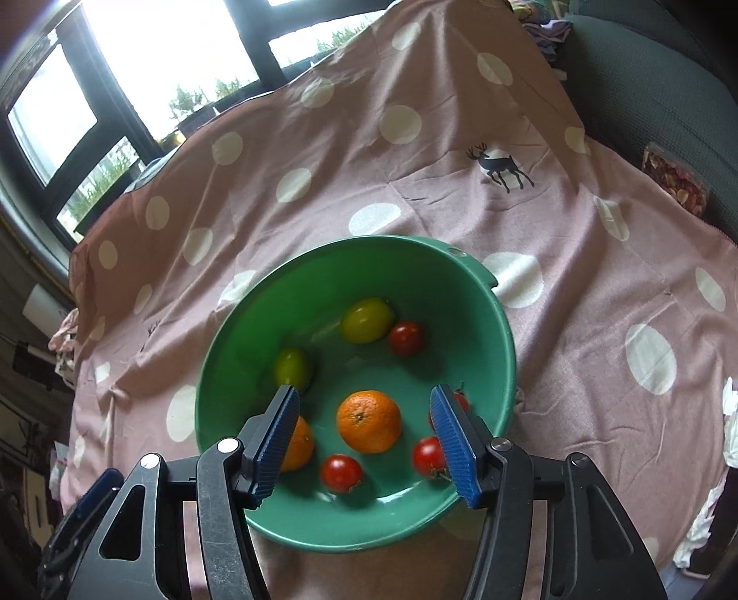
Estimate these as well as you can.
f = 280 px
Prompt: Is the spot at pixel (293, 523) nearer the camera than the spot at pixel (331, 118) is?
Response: yes

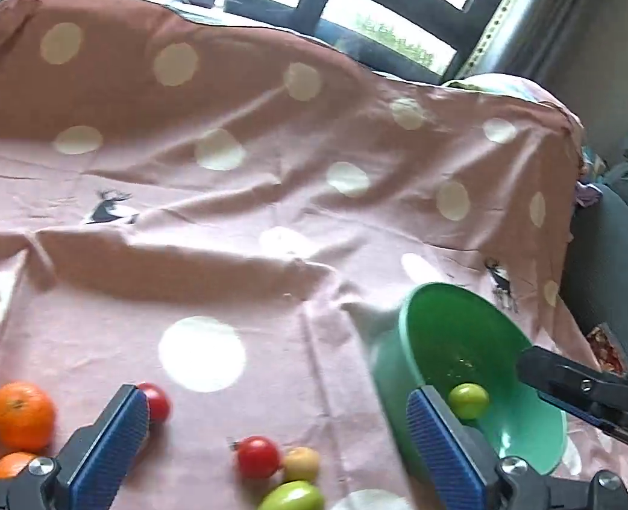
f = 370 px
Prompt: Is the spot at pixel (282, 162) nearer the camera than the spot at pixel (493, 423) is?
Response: no

